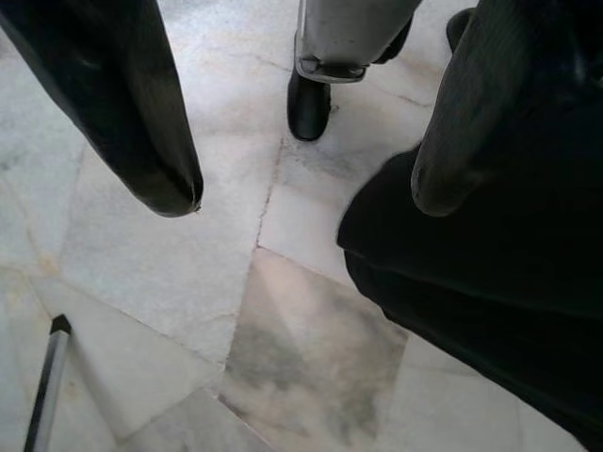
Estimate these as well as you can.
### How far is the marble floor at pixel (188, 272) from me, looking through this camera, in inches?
About 25.4in.

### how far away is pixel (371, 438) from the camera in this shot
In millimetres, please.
About 693mm.

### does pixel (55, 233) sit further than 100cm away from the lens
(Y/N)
N.

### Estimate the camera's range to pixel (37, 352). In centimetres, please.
About 65.3cm.

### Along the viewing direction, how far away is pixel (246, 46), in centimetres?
About 60.2cm.

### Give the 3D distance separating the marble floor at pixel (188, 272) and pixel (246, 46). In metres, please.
About 0.386m.

